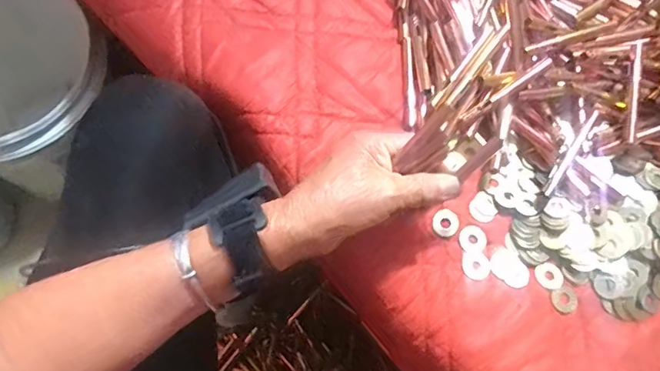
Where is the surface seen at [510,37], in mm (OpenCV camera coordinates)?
(158, -130, 423)

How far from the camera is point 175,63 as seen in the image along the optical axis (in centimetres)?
43.6

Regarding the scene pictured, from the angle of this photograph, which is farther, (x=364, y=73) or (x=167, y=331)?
(x=364, y=73)

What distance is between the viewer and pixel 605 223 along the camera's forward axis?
39.2 centimetres

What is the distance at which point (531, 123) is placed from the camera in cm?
43.2

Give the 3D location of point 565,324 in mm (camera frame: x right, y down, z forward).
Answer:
(183, 108, 377)

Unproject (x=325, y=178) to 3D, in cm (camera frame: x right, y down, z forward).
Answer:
(-0.3, -0.4, 31.1)

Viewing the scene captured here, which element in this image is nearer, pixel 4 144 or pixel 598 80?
pixel 598 80

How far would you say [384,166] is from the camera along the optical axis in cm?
32.2

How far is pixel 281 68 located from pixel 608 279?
32.4 centimetres

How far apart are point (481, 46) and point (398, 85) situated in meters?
0.077

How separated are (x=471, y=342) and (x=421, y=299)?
0.158ft

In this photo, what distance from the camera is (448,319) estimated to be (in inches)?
14.71

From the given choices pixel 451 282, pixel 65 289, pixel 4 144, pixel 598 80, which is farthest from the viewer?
pixel 4 144

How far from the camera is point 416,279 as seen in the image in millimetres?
385

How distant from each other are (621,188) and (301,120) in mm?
275

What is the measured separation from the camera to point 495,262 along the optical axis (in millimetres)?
389

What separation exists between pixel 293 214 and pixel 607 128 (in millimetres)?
292

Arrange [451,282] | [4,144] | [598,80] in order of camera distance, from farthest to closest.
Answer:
[4,144]
[598,80]
[451,282]

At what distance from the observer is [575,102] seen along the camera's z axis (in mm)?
426

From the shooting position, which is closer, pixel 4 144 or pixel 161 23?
pixel 161 23

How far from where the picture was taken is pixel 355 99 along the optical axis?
1.416 feet

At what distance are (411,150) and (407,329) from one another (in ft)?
0.481
